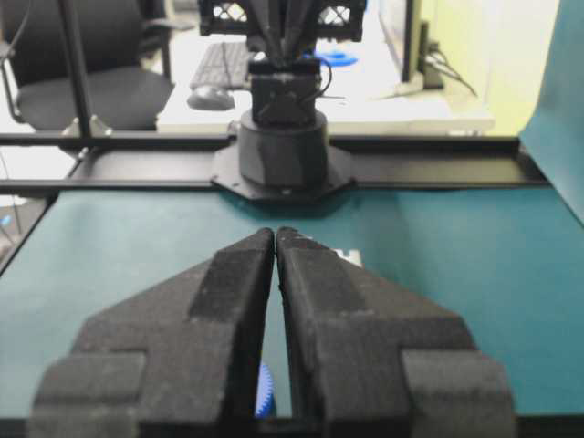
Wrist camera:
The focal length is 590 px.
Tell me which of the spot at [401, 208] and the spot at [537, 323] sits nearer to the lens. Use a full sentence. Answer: Between the spot at [401, 208] and the spot at [537, 323], the one that comes first in depth is the spot at [537, 323].
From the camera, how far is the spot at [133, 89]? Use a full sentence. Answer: From where the picture was taken, the spot at [133, 89] is about 169.4 centimeters away.
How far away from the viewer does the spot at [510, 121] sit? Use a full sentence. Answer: The estimated depth of the spot at [510, 121] from the camera is 147.7 centimeters.
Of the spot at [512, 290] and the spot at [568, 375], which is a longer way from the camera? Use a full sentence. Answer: For the spot at [512, 290] versus the spot at [568, 375], the deeper object is the spot at [512, 290].
